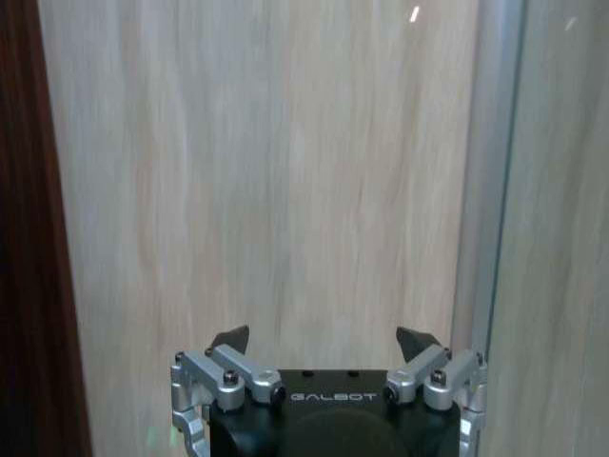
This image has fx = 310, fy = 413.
Looking through the camera, the point at (252, 80) is about 25.2 centimeters away.
The range from the camera to the point at (342, 35) is 24.9 centimeters.
Relative to the camera, the point at (189, 144) sits at a depth of 25.6 centimeters.
